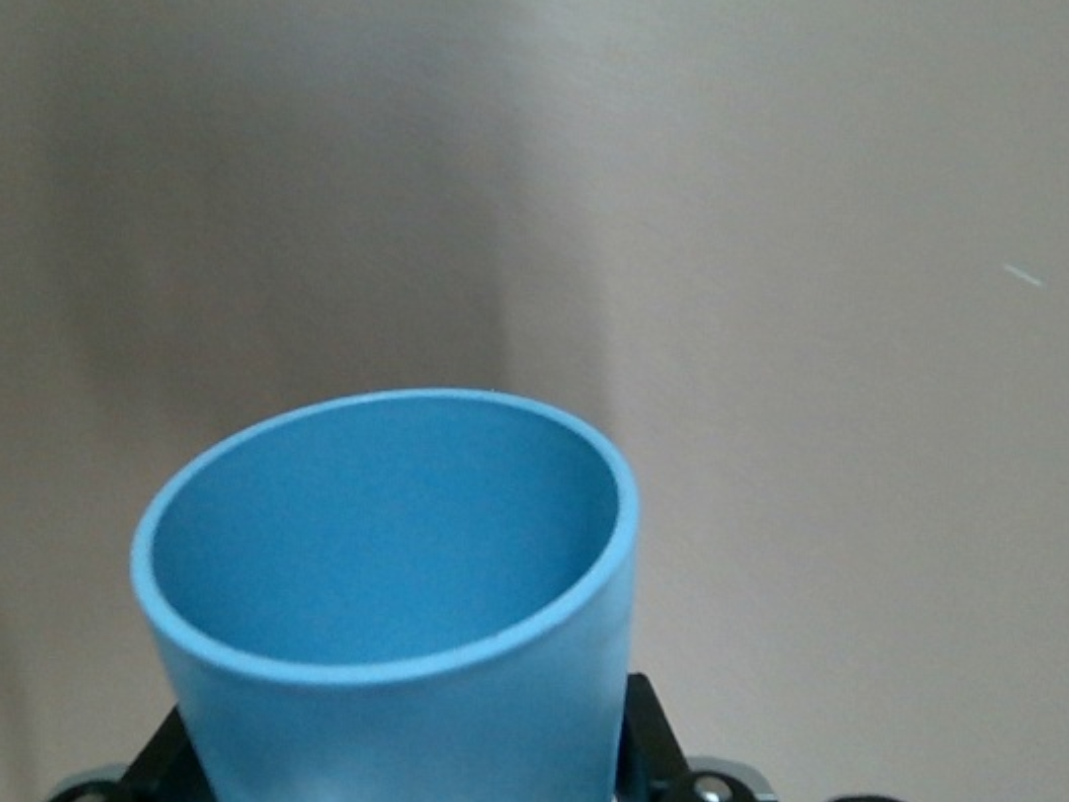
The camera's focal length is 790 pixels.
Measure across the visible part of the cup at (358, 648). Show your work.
Physical size ~ 6.9 cm
Opposite edges: (158, 648), (626, 648)
Size in pixels = 626 - 158 = 468 px
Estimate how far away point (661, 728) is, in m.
0.133
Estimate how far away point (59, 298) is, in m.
0.191
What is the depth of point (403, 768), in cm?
10.2
